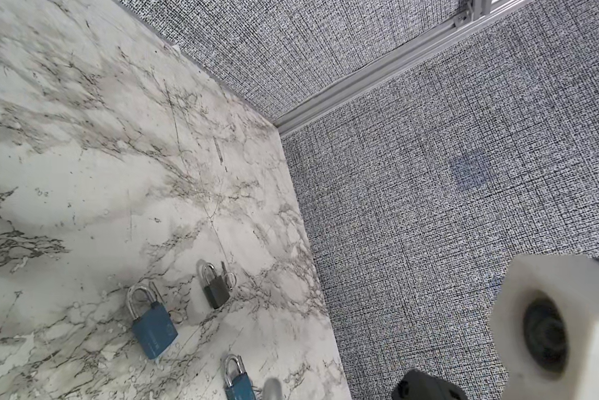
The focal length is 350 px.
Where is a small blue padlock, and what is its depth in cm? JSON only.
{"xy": [152, 328], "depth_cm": 31.7}
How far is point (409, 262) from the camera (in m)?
0.740
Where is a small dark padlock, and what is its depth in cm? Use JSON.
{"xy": [215, 286], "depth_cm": 42.2}
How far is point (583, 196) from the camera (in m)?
0.618
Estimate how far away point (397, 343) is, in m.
0.734
